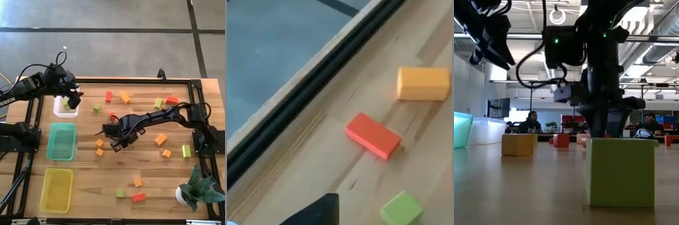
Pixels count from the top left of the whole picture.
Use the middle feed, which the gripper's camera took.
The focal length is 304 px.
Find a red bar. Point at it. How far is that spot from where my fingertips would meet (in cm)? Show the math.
Where the fingertips would meet: pixel (403, 209), depth ≈ 11.0 cm
Red bar: pixel (373, 135), depth ≈ 34.9 cm
Forward = object depth - fingertip depth = 34.9 - 11.0 = 23.9 cm
Right of the fingertips ≈ -1.3 cm
Down from the fingertips ≈ -4.4 cm
Distance = √(forward² + right² + down²) = √(23.9² + (-1.3)² + (-4.4)²) = 24.3 cm
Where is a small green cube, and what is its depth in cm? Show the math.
Location: (401, 211)
Opposite edges: (389, 200), (411, 222)
Apparent span = √((411 - 389)² + (222 - 200)²) = 31 px
Real span ≈ 3.0 cm
Depth = focal length · real span / apparent span = 304 · 3.0 / 31 = 29.4 cm
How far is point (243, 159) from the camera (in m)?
0.327
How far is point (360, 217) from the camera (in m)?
0.321
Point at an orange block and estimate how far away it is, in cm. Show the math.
Location: (423, 82)
Opposite edges: (396, 84), (449, 84)
Apparent span = 449 - 396 = 53 px
Real span ≈ 6.5 cm
Depth = focal length · real span / apparent span = 304 · 6.5 / 53 = 37.3 cm
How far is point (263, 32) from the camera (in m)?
1.610
